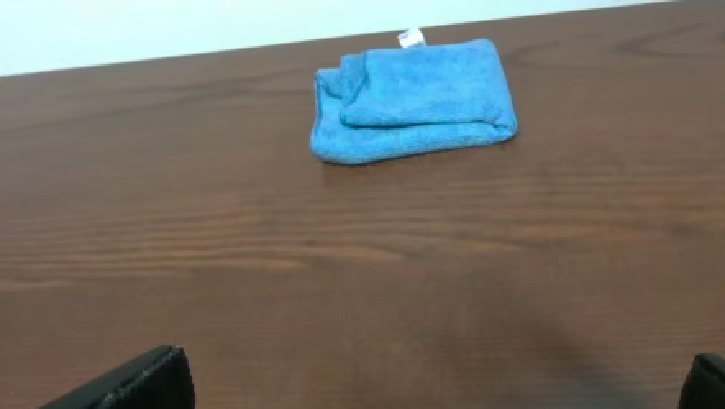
Measured from the fingertips, the cloth at [419, 99] is 13.5 inches away.
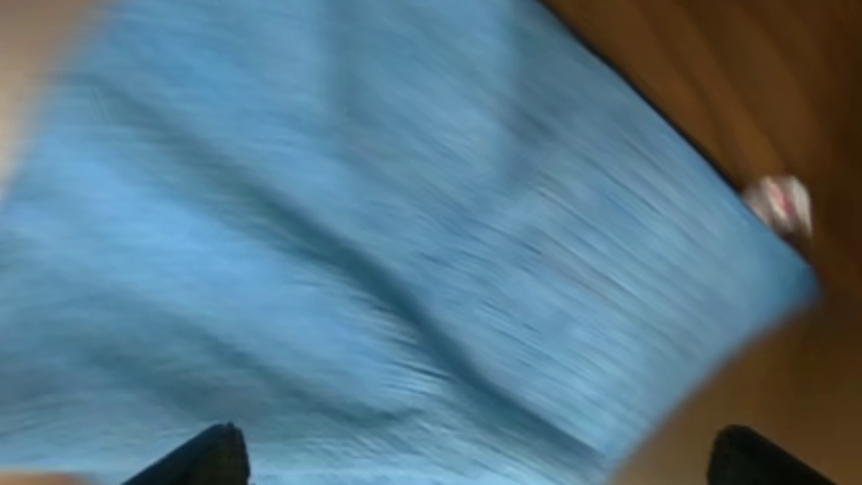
Measured from the fingertips, the cloth at [362, 237] is 6.7 inches away.
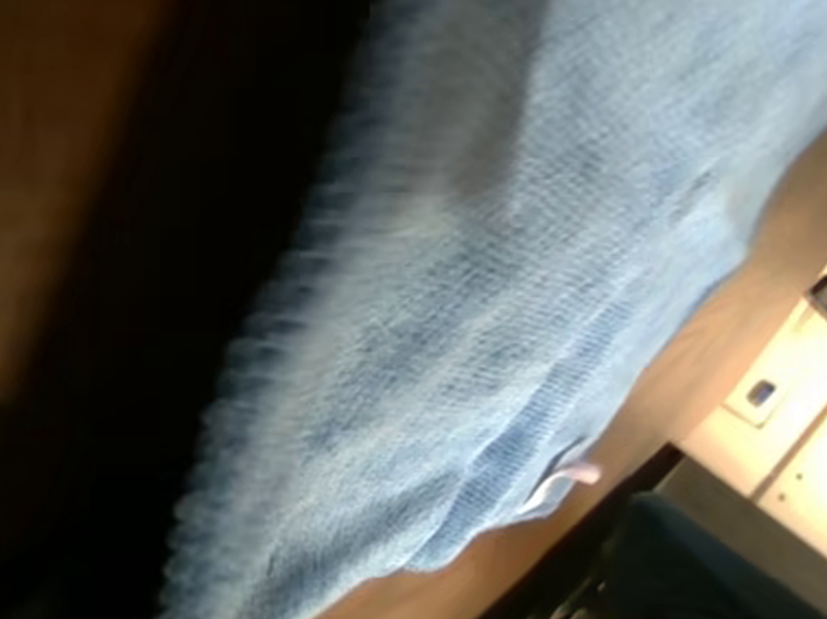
Measured from the fingertips, the cloth at [635, 29] is 3.4 inches away.
